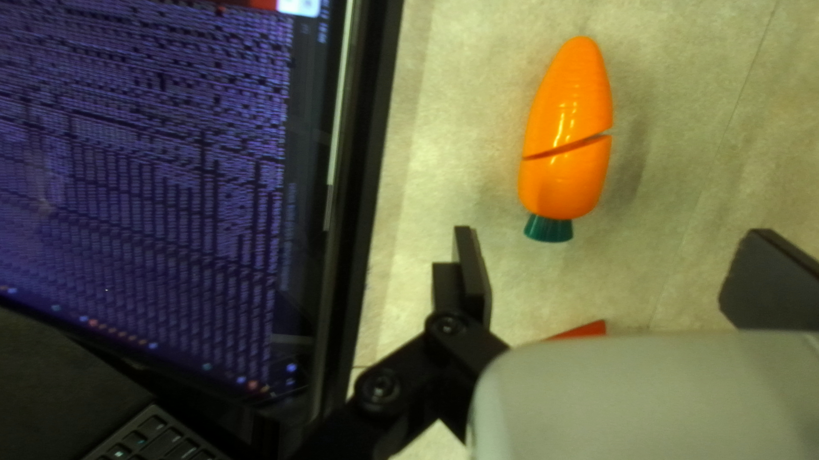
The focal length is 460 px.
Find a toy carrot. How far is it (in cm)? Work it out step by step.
Location: (565, 179)
Opposite edges: (551, 241), (584, 36)
Size in pixels = √((584 - 551)² + (241 - 36)²) = 208 px
Physical size ≈ 8.3 cm
Distance from the camera = focal length × physical size / size in pixels = 460 × 8.3 / 208 = 18.4 cm
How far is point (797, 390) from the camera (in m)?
0.070
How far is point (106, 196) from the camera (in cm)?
20.6
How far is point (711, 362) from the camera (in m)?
0.075
